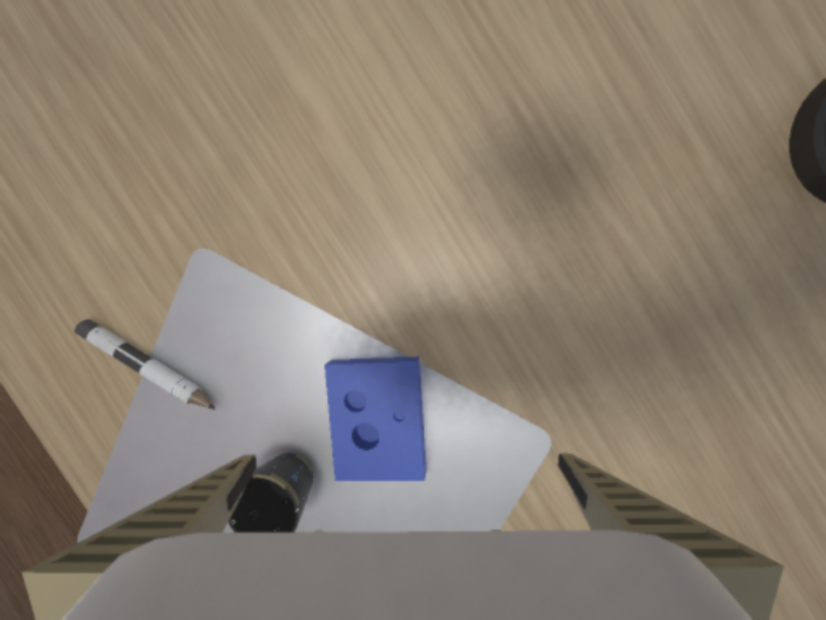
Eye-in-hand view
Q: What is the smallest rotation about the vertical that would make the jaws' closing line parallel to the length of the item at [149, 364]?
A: 30°
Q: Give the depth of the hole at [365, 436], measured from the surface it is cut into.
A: 1.4 cm
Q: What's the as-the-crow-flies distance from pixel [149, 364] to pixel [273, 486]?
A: 13.8 cm
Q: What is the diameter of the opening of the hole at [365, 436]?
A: 2.1 cm
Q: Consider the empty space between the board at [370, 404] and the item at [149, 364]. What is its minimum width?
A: 9.6 cm
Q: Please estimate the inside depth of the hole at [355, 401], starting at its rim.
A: 0.9 cm
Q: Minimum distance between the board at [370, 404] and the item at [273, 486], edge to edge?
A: 2.0 cm
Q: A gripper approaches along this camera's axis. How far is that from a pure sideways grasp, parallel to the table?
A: 80°
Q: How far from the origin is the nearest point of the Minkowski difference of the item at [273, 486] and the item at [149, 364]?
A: 5.8 cm
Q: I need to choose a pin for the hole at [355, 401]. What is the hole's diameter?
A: 1.7 cm
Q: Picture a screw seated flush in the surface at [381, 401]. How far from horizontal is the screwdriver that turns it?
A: 90°
